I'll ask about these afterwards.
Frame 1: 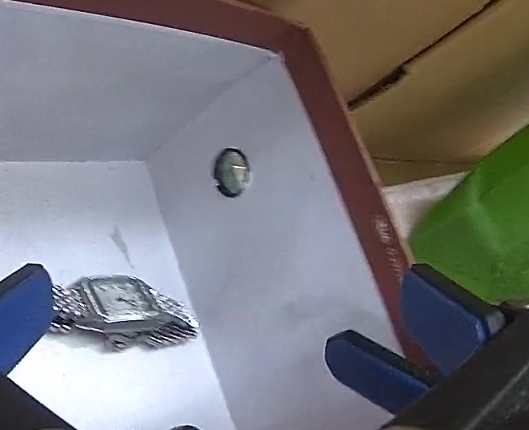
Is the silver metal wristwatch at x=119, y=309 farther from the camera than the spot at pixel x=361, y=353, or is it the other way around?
The silver metal wristwatch at x=119, y=309.

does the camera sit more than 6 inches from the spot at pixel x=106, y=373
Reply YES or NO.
YES.

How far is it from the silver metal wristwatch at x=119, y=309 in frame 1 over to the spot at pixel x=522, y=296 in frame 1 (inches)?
~9.4 inches.

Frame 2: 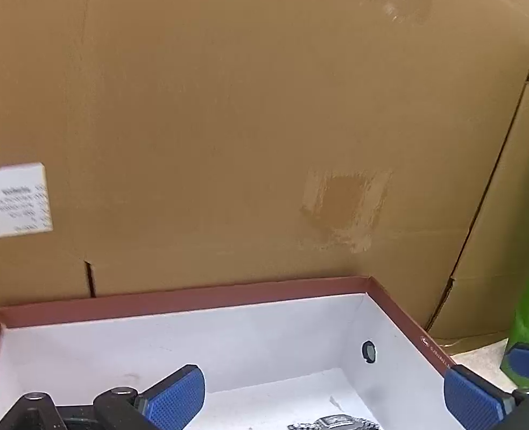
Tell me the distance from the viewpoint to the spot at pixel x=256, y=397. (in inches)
~12.1 inches.

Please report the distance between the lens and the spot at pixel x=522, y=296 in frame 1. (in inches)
~13.0 inches.

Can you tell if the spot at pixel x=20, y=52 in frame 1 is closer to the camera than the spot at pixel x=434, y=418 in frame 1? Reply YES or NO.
NO.

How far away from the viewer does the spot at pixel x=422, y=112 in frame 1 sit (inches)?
~14.8 inches.

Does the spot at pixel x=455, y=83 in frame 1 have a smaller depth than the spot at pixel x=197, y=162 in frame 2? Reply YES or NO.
NO.

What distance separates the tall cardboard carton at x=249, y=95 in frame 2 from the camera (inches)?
~8.4 inches.

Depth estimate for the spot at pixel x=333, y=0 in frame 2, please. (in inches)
~7.8 inches.

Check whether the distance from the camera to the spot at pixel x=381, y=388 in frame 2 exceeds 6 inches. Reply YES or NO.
YES.

